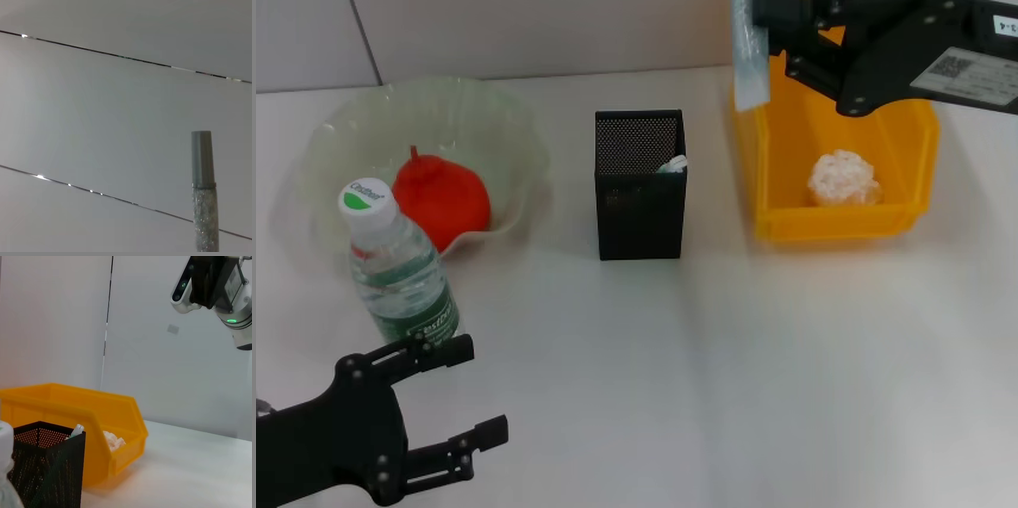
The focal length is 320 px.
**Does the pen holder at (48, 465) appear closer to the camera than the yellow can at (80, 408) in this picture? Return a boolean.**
True

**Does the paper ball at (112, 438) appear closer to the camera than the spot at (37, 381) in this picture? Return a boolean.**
True

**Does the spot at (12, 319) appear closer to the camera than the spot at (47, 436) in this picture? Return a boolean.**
False

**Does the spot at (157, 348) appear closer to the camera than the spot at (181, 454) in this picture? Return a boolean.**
False

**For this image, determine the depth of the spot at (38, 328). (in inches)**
~26.2 inches.

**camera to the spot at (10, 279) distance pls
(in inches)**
~22.9 inches.

